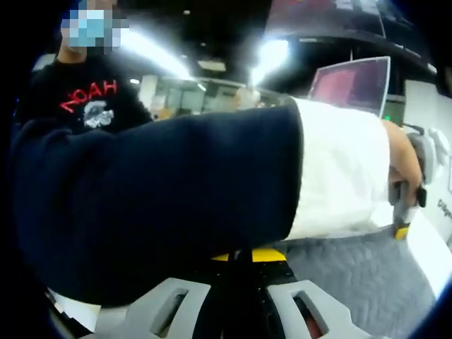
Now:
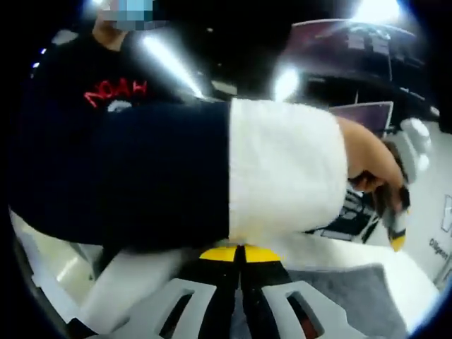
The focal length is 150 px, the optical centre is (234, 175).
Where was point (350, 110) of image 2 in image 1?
[347, 67]
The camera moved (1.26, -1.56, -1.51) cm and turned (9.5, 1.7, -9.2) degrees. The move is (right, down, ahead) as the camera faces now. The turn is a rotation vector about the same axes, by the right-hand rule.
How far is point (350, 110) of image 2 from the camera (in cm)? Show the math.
In image 1: (347, 67)
Lens distortion: too large to triangulate
Depth by eye ≈ 31.9 cm
